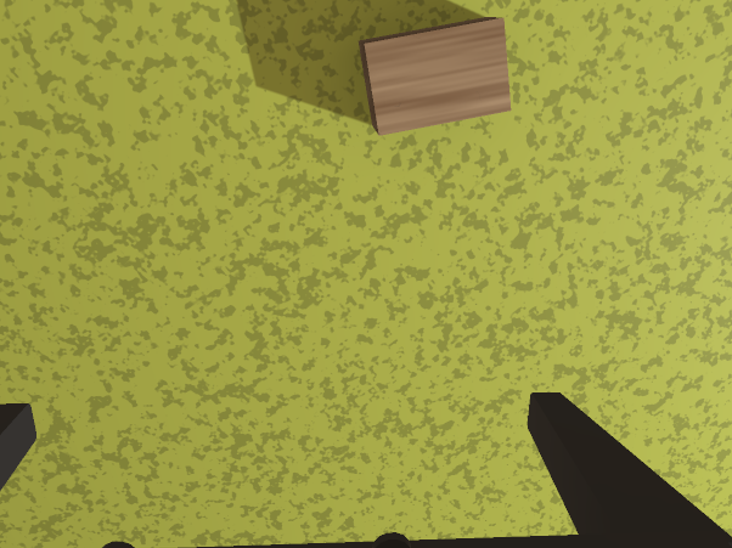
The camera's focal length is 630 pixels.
When the point at (169, 51) and the point at (133, 457) are compared by camera distance, the farther is the point at (133, 457).
The block near (437, 74) sits 30.2 centimeters from the camera.
Along the camera's viewing axis, the point at (670, 160) is 36.4 centimeters out.
The estimated distance from the block near (437, 74) to the point at (670, 160) is 15.9 centimeters.
The point at (722, 320) sits 41.1 centimeters from the camera.
Along the camera's viewing axis, the point at (66, 283) is 35.6 centimeters out.
